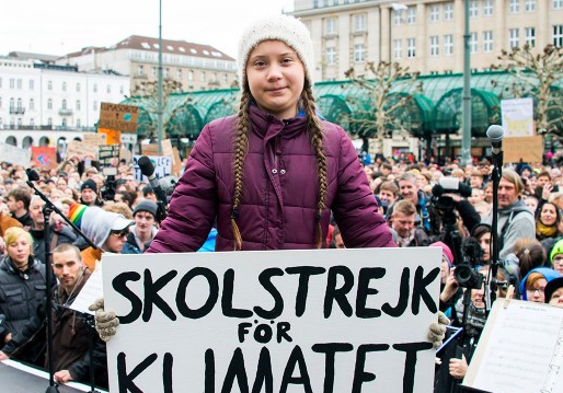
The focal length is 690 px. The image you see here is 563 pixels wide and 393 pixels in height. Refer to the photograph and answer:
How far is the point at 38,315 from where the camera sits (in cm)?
583

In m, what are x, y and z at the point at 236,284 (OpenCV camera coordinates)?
(-0.17, 0.32, 2.52)

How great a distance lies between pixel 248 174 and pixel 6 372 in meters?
4.04

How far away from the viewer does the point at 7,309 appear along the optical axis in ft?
20.2

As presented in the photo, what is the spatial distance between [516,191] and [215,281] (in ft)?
17.6

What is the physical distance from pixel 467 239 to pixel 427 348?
54.1 inches

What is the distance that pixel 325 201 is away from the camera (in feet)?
8.39

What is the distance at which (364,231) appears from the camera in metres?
2.66

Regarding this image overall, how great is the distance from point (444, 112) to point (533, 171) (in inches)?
1110

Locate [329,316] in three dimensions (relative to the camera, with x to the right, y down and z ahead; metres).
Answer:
(0.18, 0.46, 2.58)

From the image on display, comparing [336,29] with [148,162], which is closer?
[148,162]

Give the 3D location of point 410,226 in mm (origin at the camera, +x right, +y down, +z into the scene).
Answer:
(1354, 312, 7200)

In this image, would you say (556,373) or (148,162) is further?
(148,162)

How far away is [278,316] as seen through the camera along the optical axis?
2565 mm

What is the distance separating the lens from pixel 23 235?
20.4 feet

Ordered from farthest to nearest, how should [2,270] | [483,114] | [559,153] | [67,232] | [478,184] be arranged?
[483,114]
[559,153]
[478,184]
[67,232]
[2,270]

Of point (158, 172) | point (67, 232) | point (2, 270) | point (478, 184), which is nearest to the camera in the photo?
point (2, 270)

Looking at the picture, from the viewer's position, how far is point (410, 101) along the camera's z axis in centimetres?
4204

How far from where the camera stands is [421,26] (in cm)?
7285

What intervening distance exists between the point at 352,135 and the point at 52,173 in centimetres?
2685

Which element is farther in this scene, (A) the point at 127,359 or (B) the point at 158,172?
(B) the point at 158,172

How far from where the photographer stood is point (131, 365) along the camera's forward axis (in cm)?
253

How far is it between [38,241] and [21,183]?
3.66m
